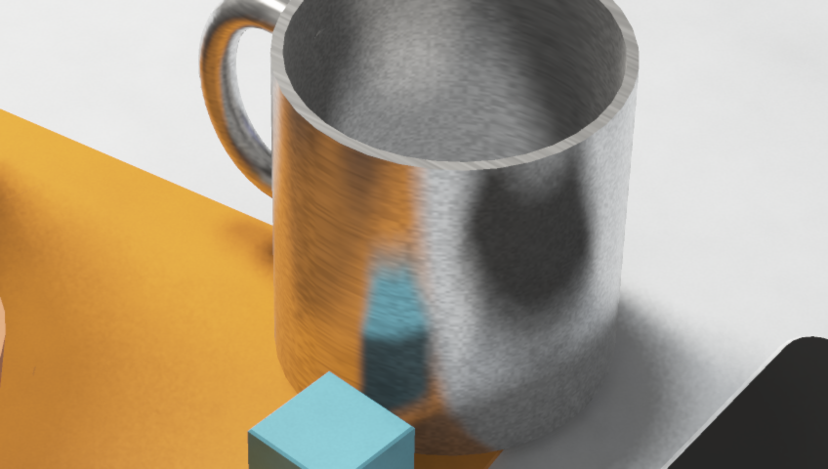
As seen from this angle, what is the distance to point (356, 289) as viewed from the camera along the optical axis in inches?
29.45

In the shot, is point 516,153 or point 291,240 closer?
point 291,240

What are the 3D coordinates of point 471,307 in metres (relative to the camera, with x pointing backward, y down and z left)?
(-0.744, 0.018, -0.014)

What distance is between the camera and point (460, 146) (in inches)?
32.36

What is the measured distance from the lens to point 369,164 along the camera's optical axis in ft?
2.360

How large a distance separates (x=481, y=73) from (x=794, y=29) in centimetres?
14.6

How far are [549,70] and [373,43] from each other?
0.150ft

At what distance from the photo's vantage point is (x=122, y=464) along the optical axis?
0.773 m

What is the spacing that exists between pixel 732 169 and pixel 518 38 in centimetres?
10.1

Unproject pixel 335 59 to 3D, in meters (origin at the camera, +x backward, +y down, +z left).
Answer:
(-0.787, -0.045, 0.020)

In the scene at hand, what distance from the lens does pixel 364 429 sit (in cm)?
74.4

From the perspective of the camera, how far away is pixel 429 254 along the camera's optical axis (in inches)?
28.83

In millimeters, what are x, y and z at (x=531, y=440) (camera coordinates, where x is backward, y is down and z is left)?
(-782, 52, -30)

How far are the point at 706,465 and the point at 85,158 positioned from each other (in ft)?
0.671

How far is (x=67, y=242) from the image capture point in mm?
834

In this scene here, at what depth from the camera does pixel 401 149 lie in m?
0.821

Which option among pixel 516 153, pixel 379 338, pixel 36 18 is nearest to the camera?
pixel 379 338

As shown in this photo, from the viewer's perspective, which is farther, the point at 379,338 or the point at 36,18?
the point at 36,18

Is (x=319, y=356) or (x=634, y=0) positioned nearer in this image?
(x=319, y=356)

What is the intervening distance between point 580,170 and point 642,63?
0.177 meters

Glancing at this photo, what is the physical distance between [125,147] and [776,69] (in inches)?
7.52

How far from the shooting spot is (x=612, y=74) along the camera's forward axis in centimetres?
76.8

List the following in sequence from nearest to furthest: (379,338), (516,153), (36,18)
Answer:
1. (379,338)
2. (516,153)
3. (36,18)
